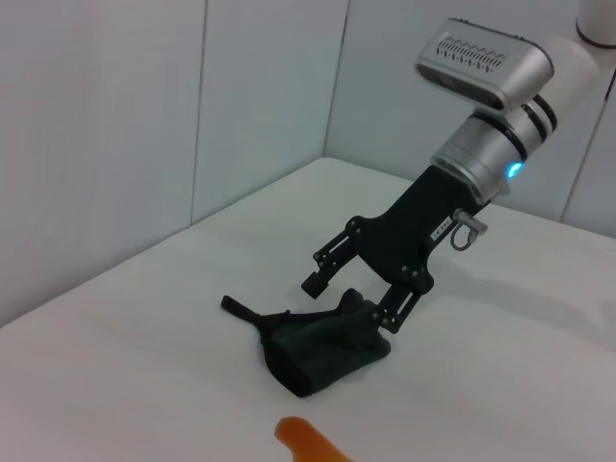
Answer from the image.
What's the distance from my viewpoint to the point at (194, 255)? No need to be exact.

63 centimetres.

What's the distance from my viewpoint to the point at (177, 149)? No need to be exact.

62 centimetres.

What's the distance from my viewpoint to the point at (291, 233)? No need to be exact.

72 centimetres.

What's the distance from my viewpoint to the point at (273, 57)? No need to be exact.

74 centimetres.

What's the distance from my viewpoint to the point at (553, 422)? No need to be exact.

48 centimetres.

